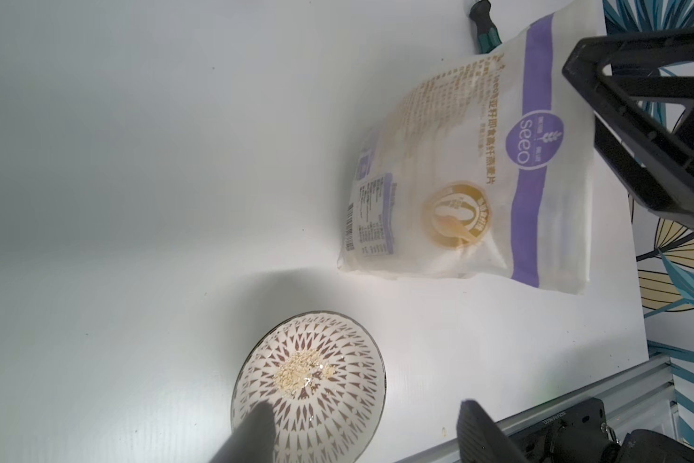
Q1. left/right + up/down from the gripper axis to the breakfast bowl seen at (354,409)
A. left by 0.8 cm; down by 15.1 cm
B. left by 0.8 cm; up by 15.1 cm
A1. A

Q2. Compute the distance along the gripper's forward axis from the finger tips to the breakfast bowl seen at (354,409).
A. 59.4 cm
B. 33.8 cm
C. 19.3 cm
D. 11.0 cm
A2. D

